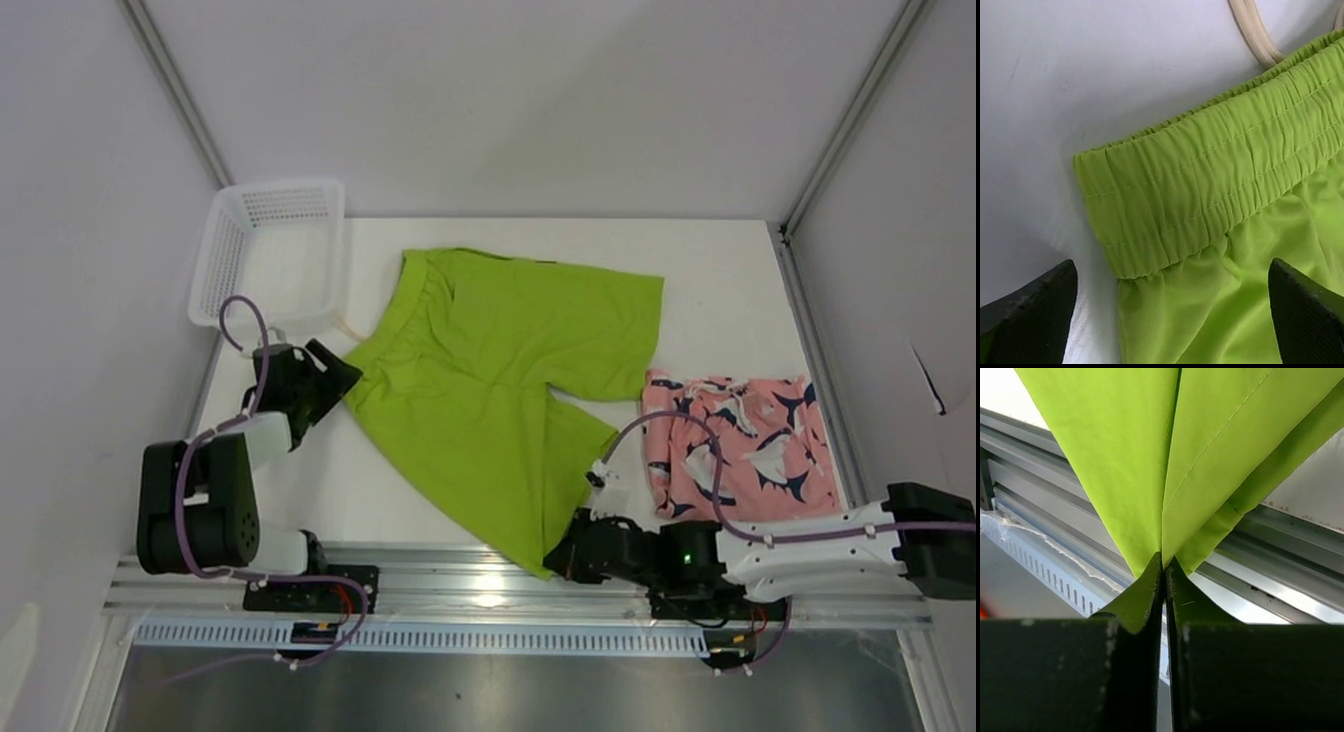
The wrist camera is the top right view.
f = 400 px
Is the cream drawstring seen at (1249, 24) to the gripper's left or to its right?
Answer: Right, as far as I can tell.
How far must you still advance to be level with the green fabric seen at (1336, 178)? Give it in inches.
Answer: Looks like 2.7 inches.
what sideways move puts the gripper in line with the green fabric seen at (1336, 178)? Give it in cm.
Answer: Close to 8.6 centimetres to the right.
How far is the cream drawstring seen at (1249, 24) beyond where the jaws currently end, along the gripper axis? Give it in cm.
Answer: Estimated 11.2 centimetres.
